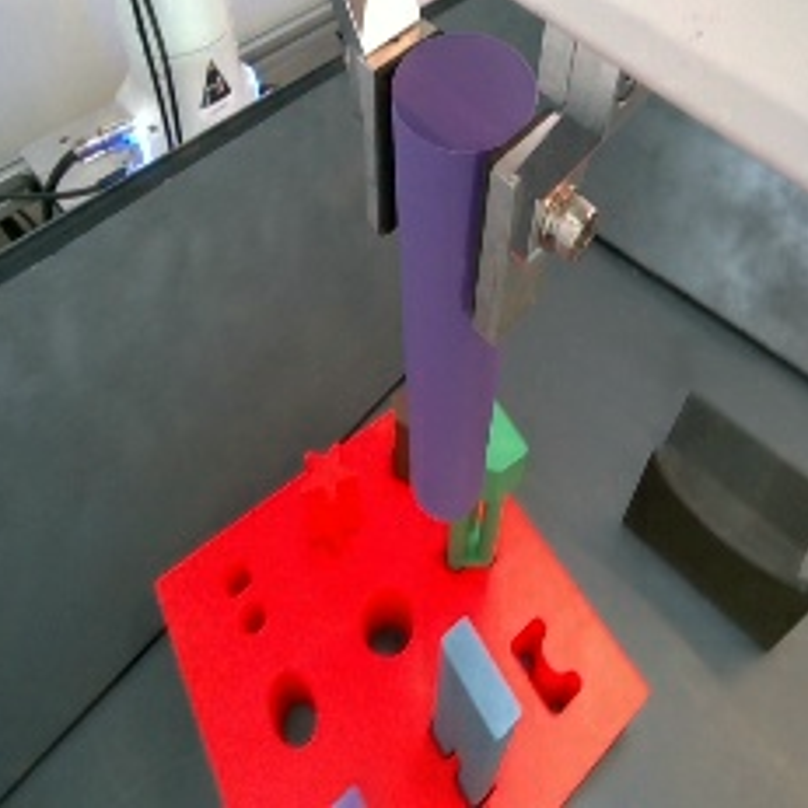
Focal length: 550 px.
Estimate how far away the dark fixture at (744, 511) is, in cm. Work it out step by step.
Real span ≈ 11.0 cm
Edge pixels: (693, 582), (781, 460)
Span in pixels = √((781 − 693)² + (582 − 460)²) = 150 px
Depth = focal length × real span ÷ span in pixels = 550 × 11.0 ÷ 150 = 40.3 cm
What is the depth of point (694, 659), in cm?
39.3
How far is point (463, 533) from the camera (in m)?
0.347
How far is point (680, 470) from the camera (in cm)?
46.6
